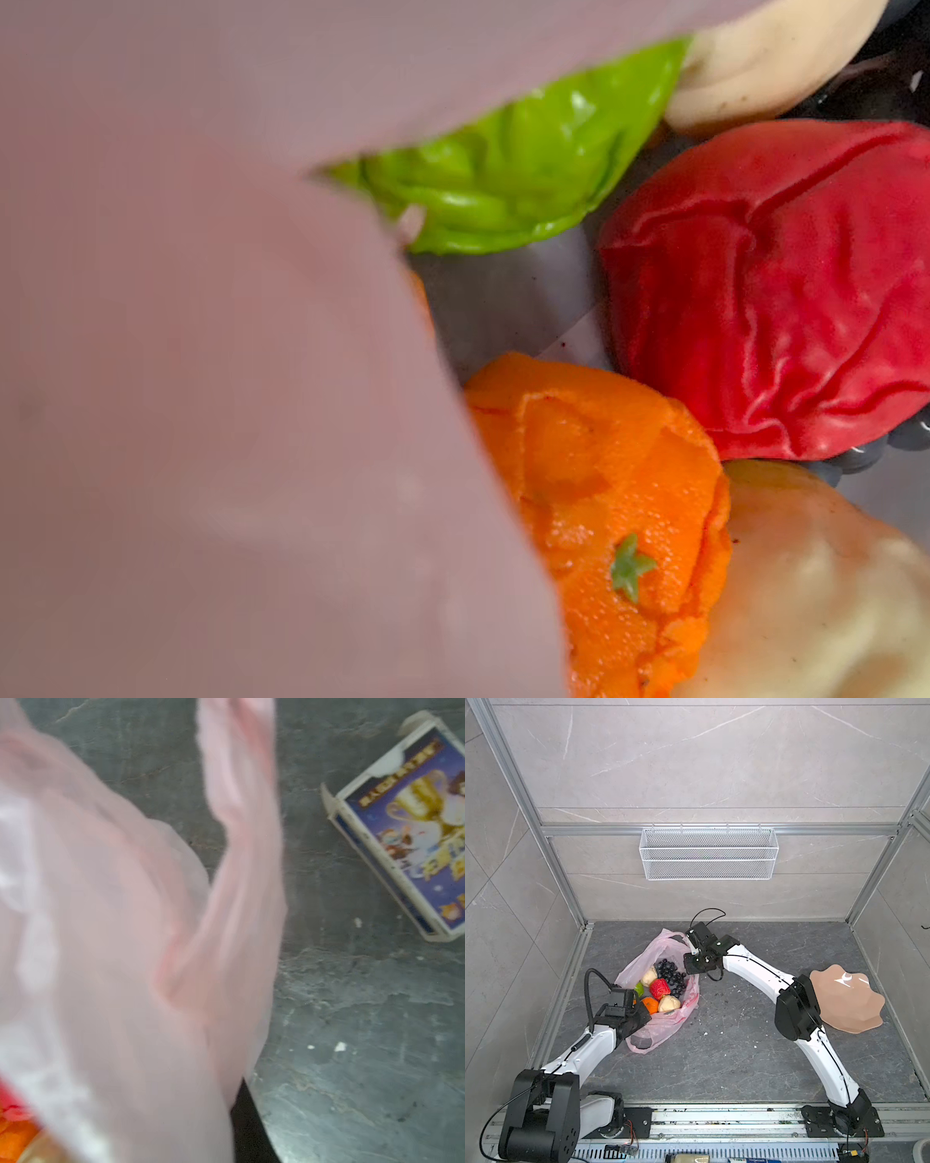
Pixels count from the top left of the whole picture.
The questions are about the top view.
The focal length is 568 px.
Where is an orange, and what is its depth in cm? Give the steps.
Position in the image: (604, 534)
Edges: (571, 365), (677, 683)
Size in pixels = √((677 − 571)² + (683 − 365)²) = 335 px
Physical size ≈ 6.2 cm
Depth = focal length × physical size / size in pixels = 568 × 6.2 / 335 = 10.5 cm
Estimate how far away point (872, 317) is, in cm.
11.6
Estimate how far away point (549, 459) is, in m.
0.106
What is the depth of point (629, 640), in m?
0.106
